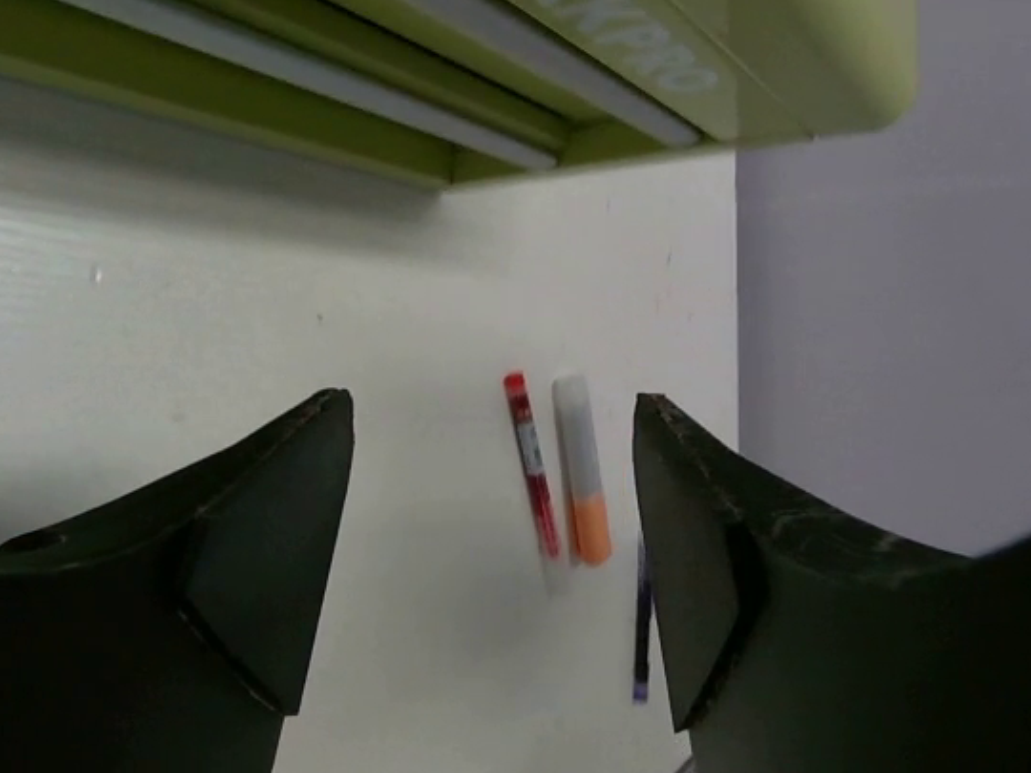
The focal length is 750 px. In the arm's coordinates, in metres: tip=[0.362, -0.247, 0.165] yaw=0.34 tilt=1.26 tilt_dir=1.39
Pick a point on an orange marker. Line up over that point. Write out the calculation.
Orange marker: at (571, 397)
Spot straight below the gripper: (95, 400)
Error right in the image ≈ 0.278 m
Error up in the image ≈ 0.000 m
Image right, in the arm's axes = (cos(yaw), sin(yaw)) = (cos(0.34), sin(0.34)) = (0.943, 0.333)
Image up, in the arm's axes = (-sin(yaw), cos(yaw)) = (-0.333, 0.943)
Move = error right * image right + error up * image up = 0.278 * (0.943, 0.333) + 0.000 * (-0.333, 0.943) = (0.262, 0.093) m
Goal = tip + move = (0.362, -0.247) + (0.262, 0.093) = (0.624, -0.154) m
Distance to move = sqrt(0.262^2 + 0.093^2) = 0.278 m
Already lined up (within 0.02 m)? 0.278 >= 0.02, so no
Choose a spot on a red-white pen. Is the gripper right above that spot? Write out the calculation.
Red-white pen: at (516, 384)
Spot straight below the gripper: (95, 400)
Error right in the image ≈ 0.222 m
Error up in the image ≈ 0.008 m
Image right, in the arm's axes = (cos(yaw), sin(yaw)) = (cos(0.34), sin(0.34)) = (0.943, 0.333)
Image up, in the arm's axes = (-sin(yaw), cos(yaw)) = (-0.333, 0.943)
Move = error right * image right + error up * image up = 0.222 * (0.943, 0.333) + 0.008 * (-0.333, 0.943) = (0.207, 0.081) m
Goal = tip + move = (0.362, -0.247) + (0.207, 0.081) = (0.569, -0.166) m
Distance to move = sqrt(0.207^2 + 0.081^2) = 0.222 m
Lined up (within 0.02 m)? 0.222 >= 0.02, so no
